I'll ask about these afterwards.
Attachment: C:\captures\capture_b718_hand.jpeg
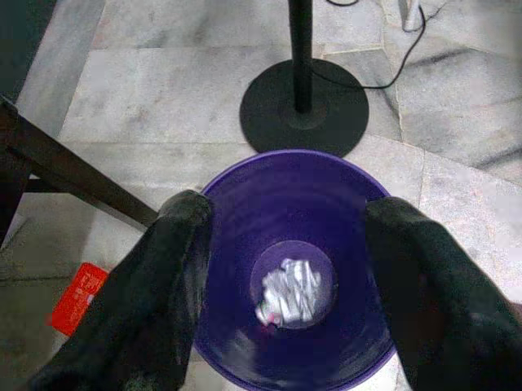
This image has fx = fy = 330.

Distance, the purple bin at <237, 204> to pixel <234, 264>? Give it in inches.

5.4 in

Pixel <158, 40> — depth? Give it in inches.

34.6 in

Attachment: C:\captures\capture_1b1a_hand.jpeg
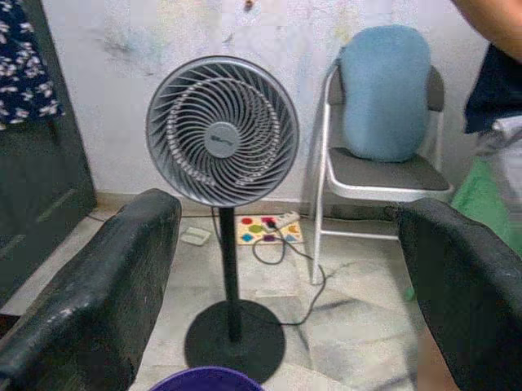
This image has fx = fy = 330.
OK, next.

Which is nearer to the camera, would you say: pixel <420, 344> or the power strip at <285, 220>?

pixel <420, 344>

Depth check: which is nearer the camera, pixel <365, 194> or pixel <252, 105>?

pixel <252, 105>

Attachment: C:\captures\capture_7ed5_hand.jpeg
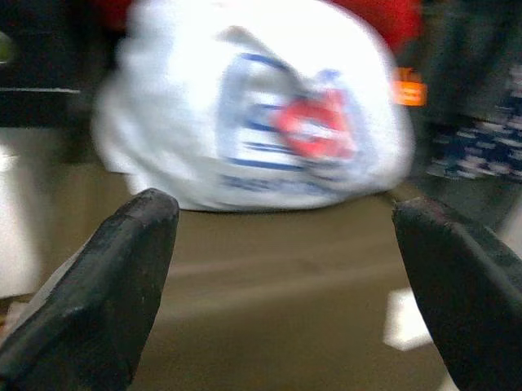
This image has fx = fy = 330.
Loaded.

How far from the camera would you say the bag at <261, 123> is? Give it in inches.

12.1 in

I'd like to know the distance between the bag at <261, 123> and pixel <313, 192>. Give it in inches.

3.7 in

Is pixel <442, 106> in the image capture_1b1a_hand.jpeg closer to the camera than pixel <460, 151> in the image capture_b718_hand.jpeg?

nope

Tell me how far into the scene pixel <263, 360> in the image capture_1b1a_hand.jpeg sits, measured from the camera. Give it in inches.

34.8 in

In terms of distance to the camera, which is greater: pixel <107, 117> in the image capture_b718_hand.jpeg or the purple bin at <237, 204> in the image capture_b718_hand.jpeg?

pixel <107, 117> in the image capture_b718_hand.jpeg

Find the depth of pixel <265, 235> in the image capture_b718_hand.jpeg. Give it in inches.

23.4 in

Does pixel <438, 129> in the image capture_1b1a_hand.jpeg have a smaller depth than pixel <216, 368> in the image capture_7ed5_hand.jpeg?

nope

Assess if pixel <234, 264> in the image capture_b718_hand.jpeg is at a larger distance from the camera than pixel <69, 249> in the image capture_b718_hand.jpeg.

nope

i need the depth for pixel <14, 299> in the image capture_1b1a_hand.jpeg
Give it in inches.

41.8 in

